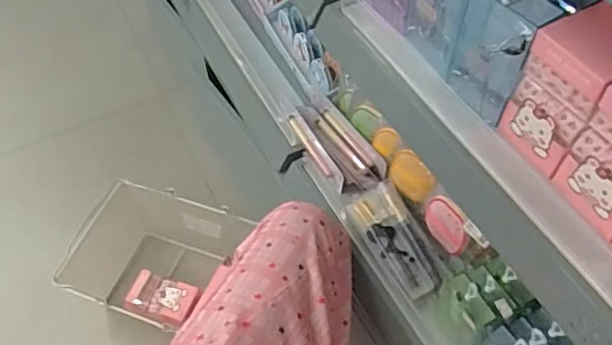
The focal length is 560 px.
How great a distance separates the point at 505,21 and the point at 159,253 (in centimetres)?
91.8

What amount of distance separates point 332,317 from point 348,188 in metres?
0.21

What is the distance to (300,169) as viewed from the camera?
0.86 meters

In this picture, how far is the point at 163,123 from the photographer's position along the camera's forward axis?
143.5cm

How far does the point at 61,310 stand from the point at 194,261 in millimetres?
278

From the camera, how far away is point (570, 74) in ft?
1.44

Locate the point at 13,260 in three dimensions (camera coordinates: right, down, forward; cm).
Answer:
(-60.3, 18.2, 115.4)

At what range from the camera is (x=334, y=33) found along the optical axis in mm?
696

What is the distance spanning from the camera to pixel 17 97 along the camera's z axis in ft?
5.52

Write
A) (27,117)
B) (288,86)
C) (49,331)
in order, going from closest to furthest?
(288,86), (49,331), (27,117)

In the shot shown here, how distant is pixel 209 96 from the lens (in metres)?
1.33

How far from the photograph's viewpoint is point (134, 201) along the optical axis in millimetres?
1134

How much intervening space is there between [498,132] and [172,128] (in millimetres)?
1016

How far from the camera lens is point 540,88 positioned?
48.1 centimetres

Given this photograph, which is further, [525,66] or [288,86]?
[288,86]

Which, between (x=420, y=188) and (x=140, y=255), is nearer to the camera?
(x=420, y=188)

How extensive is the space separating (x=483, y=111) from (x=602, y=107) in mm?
142

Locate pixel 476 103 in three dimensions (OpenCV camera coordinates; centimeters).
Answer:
(17.3, -7.0, 56.7)

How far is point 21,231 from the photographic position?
3.887 feet

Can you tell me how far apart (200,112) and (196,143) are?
0.08 metres

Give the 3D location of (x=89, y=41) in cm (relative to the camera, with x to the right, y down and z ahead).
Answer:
(-68.7, -41.4, 177.2)

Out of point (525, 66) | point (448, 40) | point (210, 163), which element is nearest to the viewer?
point (525, 66)

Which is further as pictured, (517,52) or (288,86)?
(288,86)
